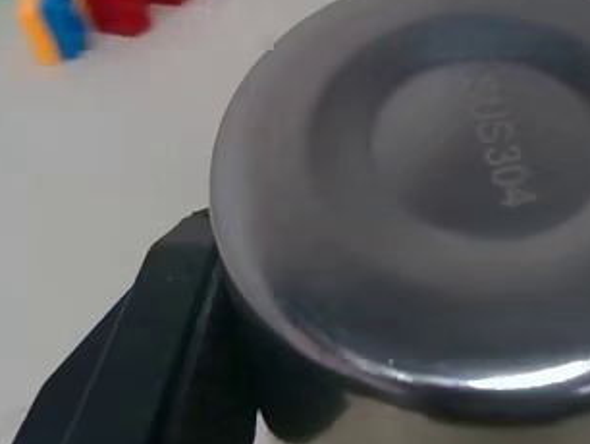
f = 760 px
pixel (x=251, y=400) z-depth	8.1 cm
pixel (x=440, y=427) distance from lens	5.8 cm
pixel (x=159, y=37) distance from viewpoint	39.7 cm
